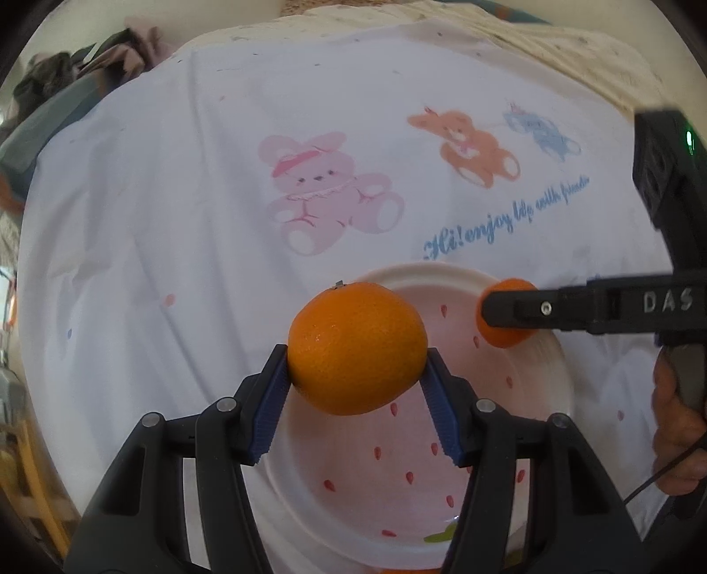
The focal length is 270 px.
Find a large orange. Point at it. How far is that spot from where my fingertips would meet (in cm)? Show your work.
Where the fingertips would meet: pixel (354, 354), depth: about 13.1 cm
Large orange: pixel (357, 343), depth: about 9.5 cm
Ahead = object depth - fingertip depth = 9.5 - 13.1 = -3.6 cm
Right of the fingertips: about 0.1 cm
Down from the fingertips: about -1.4 cm
Distance = sqrt(ahead^2 + right^2 + down^2) = sqrt((-3.6)^2 + 0.1^2 + (-1.4)^2) = 3.9 cm
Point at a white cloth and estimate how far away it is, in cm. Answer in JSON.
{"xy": [165, 276], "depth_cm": 17.9}
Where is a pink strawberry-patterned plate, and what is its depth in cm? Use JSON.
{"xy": [371, 483], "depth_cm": 13.2}
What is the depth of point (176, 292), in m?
0.174
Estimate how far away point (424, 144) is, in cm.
25.0
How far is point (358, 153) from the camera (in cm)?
24.5
